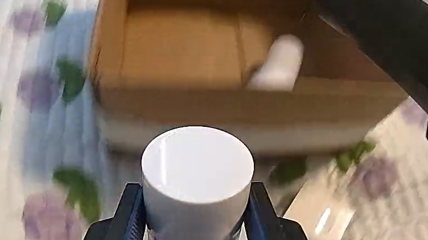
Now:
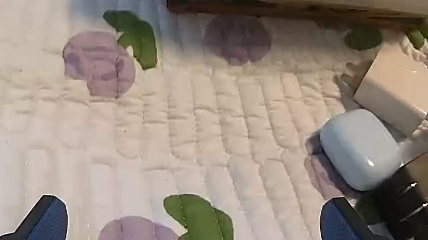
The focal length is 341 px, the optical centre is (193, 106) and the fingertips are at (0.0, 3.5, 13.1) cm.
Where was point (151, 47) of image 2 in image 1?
[94, 201]
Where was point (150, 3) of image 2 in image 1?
[93, 152]
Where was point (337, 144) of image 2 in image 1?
out of view
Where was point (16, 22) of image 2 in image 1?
out of view
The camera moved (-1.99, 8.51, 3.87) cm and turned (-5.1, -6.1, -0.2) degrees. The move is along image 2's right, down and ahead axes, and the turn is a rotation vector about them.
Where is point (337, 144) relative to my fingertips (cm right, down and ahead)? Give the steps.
In image 1: out of view, so can't triangulate
Estimated depth ≈ 17.4 cm
Right of the camera ≈ 7.9 cm
Down from the camera ≈ 2.1 cm
Offset = (right, down, depth) − fingertips = (7.9, 2.1, 17.4) − (0.0, 3.5, 13.1) = (7.9, -1.4, 4.3) cm
Between the fingers? no
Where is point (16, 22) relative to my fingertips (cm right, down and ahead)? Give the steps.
In image 1: out of view, so can't triangulate
Estimated depth ≈ 18.0 cm
Right of the camera ≈ -10.5 cm
Down from the camera ≈ -5.0 cm
Offset = (right, down, depth) − fingertips = (-10.5, -5.0, 18.0) − (0.0, 3.5, 13.1) = (-10.5, -8.5, 4.9) cm
Between the fingers? no
